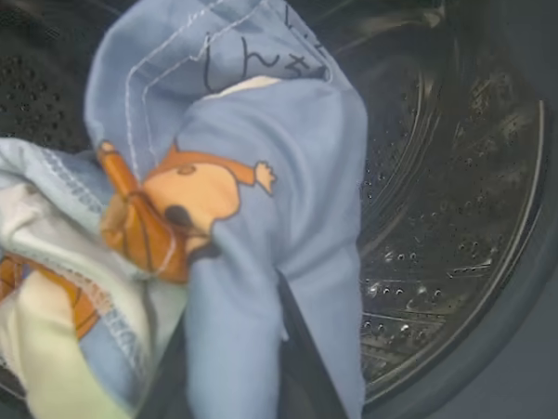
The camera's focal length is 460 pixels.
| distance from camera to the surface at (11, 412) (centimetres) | 24 |
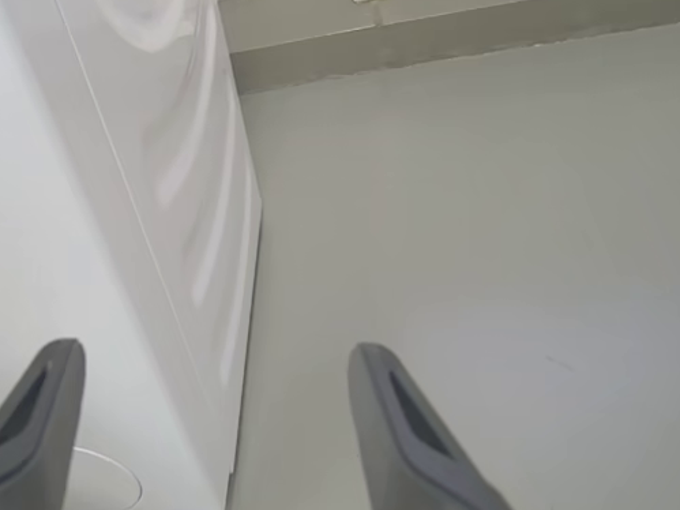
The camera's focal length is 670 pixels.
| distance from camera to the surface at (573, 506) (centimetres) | 51 |
